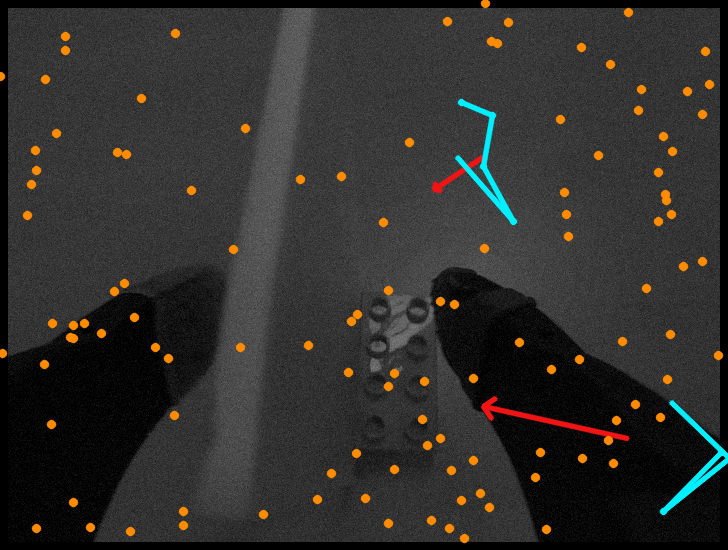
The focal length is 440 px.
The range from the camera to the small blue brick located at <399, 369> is eighteen centimetres.
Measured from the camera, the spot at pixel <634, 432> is seven centimetres away.
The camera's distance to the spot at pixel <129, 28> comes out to thirty-four centimetres.
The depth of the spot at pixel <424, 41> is thirty-one centimetres.
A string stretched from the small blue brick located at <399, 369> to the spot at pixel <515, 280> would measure eight centimetres.
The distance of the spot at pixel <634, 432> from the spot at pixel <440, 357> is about fourteen centimetres.
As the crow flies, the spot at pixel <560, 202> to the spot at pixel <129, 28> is thirty-five centimetres.
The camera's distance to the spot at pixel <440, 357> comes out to twenty-one centimetres.
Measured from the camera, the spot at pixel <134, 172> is twenty-seven centimetres away.
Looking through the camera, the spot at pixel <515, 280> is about twenty-two centimetres away.
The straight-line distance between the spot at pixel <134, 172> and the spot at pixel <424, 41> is twenty-two centimetres.
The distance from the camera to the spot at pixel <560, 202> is twenty-four centimetres.
